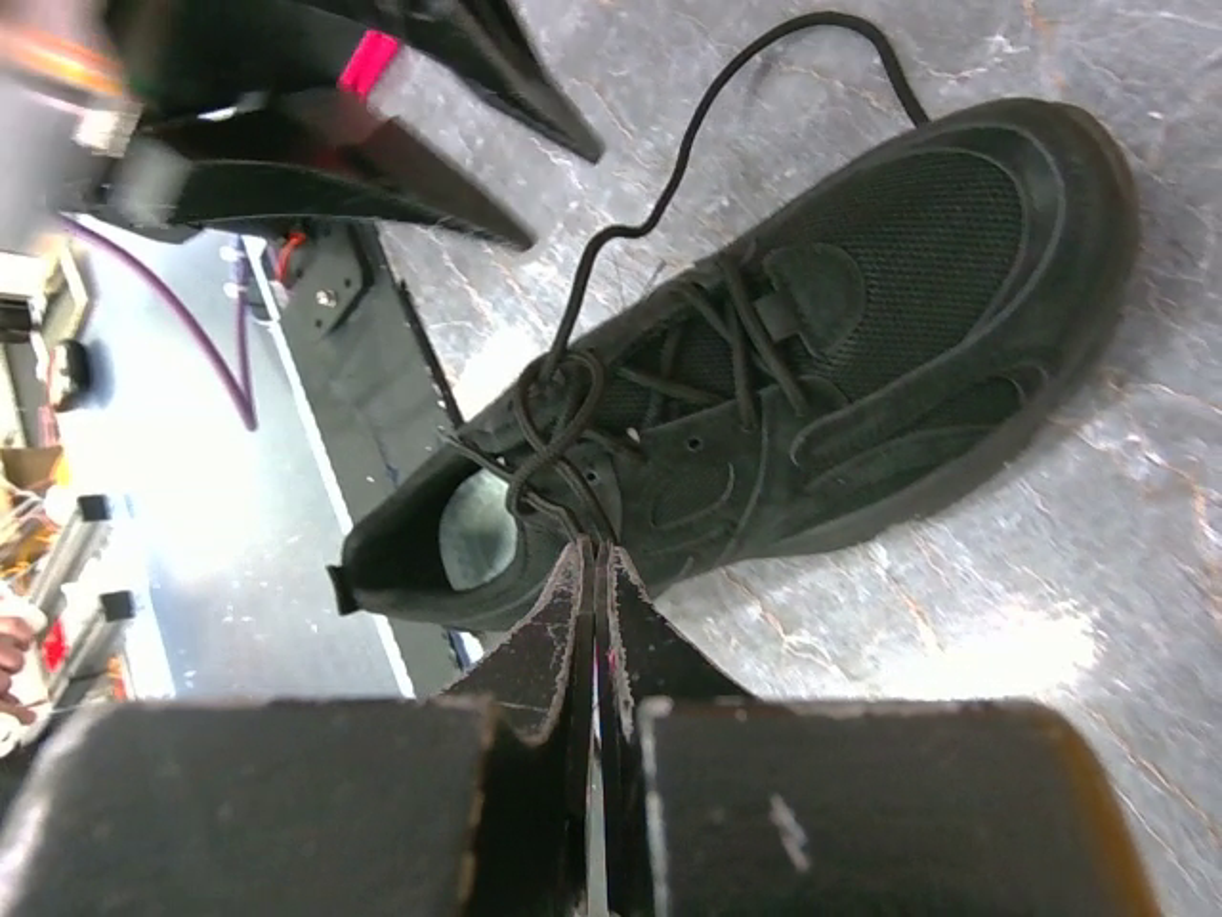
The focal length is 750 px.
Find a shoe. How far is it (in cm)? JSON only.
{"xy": [808, 392], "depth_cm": 19.7}
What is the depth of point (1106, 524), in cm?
21.8
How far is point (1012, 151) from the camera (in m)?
0.17
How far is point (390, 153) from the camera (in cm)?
22.7
